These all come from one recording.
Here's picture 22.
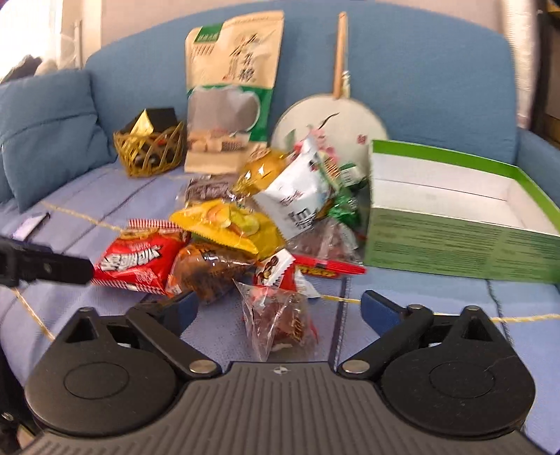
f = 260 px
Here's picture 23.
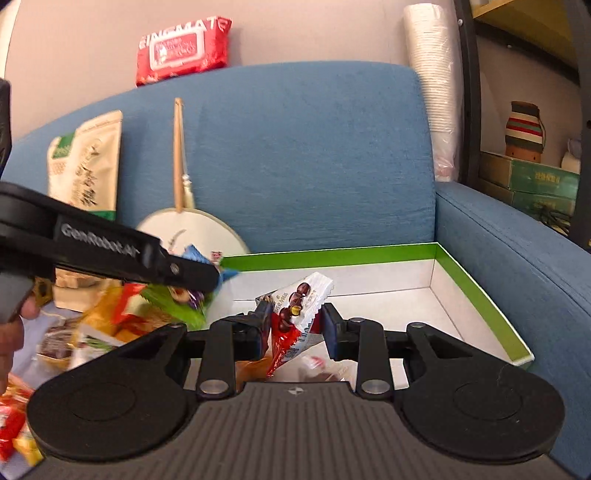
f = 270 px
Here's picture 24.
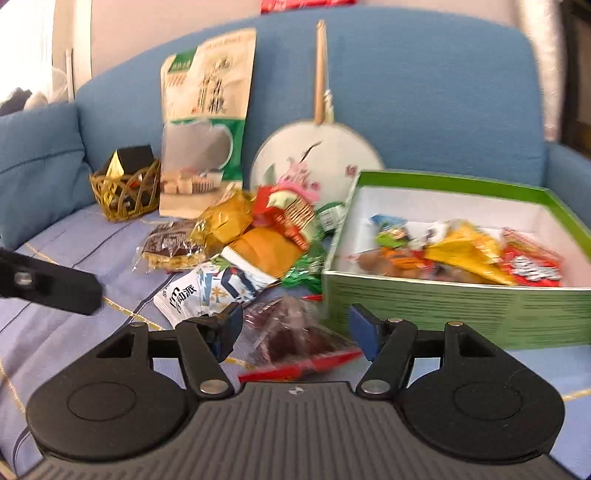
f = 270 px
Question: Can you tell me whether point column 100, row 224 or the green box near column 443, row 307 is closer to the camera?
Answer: In the comparison between point column 100, row 224 and the green box near column 443, row 307, the closer to the camera is the green box near column 443, row 307.

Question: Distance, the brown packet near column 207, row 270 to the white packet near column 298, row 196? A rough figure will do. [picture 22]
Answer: Going straight from the brown packet near column 207, row 270 to the white packet near column 298, row 196 covers 4 in.

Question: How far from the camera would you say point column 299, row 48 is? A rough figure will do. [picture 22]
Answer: Relative to the camera, point column 299, row 48 sits at a depth of 14 in.

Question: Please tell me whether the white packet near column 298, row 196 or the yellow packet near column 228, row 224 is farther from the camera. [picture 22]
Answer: Seen from the camera, of the white packet near column 298, row 196 and the yellow packet near column 228, row 224 the further one is the white packet.

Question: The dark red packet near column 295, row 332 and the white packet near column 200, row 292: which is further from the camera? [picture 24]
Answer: As for the dark red packet near column 295, row 332 and the white packet near column 200, row 292, the farther away is the white packet.

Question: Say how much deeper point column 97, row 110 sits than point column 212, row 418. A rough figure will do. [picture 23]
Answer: From the camera, point column 97, row 110 is more distant than point column 212, row 418 by 12 in.

